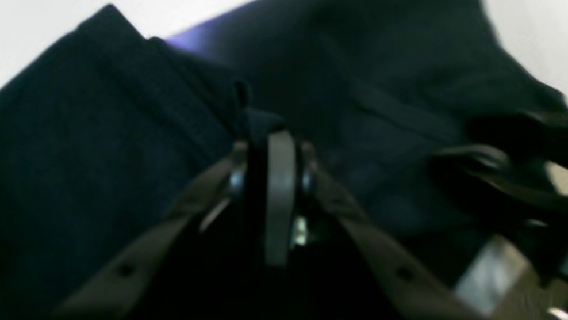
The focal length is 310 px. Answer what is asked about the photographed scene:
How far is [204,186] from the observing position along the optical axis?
0.091m

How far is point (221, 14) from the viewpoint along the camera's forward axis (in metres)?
0.176

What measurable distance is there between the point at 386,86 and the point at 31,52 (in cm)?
19.3

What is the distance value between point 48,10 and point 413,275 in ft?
0.606

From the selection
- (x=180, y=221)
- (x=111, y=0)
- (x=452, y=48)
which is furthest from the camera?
(x=452, y=48)

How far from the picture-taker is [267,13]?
0.613ft

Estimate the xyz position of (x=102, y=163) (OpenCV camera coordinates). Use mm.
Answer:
(-84, 1, 139)

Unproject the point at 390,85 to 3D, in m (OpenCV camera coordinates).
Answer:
(0.068, -0.048, 0.207)

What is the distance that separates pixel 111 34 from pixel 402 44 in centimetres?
17.9

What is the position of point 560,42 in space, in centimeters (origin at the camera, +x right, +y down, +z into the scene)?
(25.5, -10.8, 30.4)

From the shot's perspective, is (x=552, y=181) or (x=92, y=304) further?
(x=552, y=181)

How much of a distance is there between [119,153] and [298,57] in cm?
11.0

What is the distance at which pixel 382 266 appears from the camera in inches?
2.57

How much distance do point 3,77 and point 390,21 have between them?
223mm

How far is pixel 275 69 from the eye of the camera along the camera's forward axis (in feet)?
0.582

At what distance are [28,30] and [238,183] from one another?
0.132 meters

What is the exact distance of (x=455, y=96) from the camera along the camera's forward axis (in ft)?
0.739

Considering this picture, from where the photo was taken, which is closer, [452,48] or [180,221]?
[180,221]

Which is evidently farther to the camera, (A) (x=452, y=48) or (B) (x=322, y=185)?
(A) (x=452, y=48)

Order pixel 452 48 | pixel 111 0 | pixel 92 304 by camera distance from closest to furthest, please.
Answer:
pixel 92 304
pixel 111 0
pixel 452 48

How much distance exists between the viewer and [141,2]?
15.9 cm

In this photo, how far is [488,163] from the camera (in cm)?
17.9

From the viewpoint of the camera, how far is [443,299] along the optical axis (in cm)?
5.8
